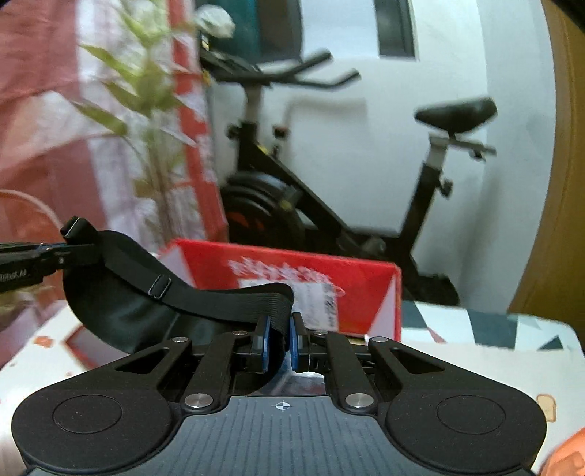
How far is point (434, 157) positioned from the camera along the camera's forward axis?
2.055 ft

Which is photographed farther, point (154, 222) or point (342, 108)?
point (342, 108)

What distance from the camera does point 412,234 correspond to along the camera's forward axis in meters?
0.756

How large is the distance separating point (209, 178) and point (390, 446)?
84.0 centimetres

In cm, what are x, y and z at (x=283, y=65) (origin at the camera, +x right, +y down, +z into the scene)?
(0.9, -79.4, 94.7)

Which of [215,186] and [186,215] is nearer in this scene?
[186,215]

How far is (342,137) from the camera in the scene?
3.154 ft

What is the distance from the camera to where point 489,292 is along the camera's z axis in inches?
25.14

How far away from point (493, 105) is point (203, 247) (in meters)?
0.707

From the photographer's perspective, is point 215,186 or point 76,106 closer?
point 76,106

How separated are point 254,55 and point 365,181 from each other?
2.713 feet

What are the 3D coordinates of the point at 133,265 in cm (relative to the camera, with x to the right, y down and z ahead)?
(-12.2, 0.8, 20.2)

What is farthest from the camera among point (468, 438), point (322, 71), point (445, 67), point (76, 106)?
point (322, 71)

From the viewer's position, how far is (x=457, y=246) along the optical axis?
0.969 meters

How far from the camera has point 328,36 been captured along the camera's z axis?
0.867 metres

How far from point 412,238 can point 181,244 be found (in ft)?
2.182

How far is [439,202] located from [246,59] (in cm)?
110.7

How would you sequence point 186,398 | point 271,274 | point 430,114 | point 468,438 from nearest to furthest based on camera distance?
point 468,438 < point 186,398 < point 271,274 < point 430,114

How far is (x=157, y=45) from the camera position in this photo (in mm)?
488

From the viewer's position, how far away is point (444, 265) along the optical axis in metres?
1.039

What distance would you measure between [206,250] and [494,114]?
0.693 m

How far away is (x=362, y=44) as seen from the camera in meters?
0.831

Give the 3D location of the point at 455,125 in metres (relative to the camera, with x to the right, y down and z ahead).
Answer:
(0.426, -0.319, 0.516)
